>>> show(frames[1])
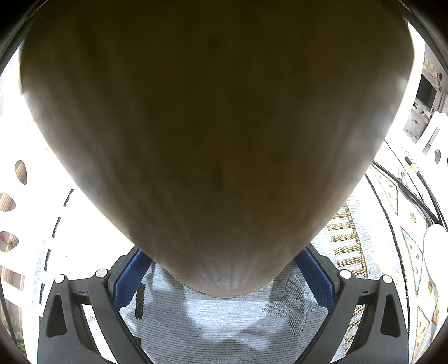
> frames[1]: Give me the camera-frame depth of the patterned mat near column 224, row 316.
83 mm
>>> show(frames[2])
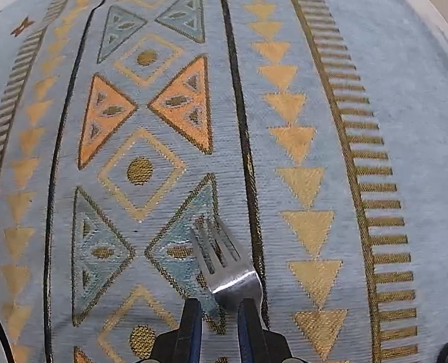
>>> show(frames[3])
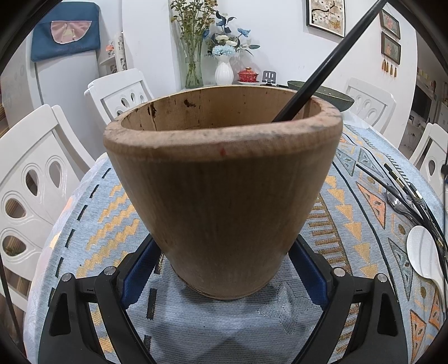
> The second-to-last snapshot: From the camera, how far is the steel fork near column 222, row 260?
147 mm
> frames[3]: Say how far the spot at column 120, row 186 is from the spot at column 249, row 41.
924 mm
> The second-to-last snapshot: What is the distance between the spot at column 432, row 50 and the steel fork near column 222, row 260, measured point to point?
255 mm
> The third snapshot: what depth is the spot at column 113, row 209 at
178 mm
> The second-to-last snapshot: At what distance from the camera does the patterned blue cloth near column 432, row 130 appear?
172 mm
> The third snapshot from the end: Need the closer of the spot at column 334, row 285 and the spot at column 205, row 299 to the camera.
the spot at column 334, row 285
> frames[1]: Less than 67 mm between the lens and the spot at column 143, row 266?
no
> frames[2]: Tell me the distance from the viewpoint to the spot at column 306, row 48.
207 mm
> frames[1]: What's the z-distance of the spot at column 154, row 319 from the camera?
80 mm
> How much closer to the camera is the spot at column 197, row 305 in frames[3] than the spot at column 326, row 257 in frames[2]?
41 mm
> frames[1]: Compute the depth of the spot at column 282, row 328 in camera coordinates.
75 mm
